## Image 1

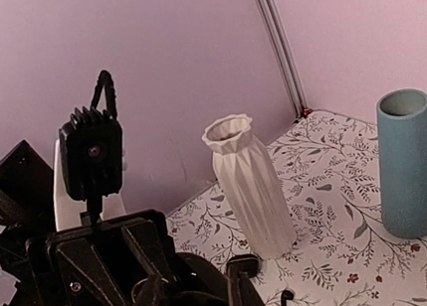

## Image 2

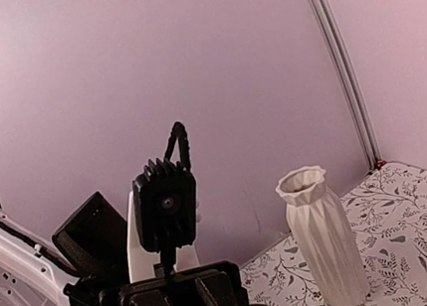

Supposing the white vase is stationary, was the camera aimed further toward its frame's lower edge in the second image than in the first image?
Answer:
No
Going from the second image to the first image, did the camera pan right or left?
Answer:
Right
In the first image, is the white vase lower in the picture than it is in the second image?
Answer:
No
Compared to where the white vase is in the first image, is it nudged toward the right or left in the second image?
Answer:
Right
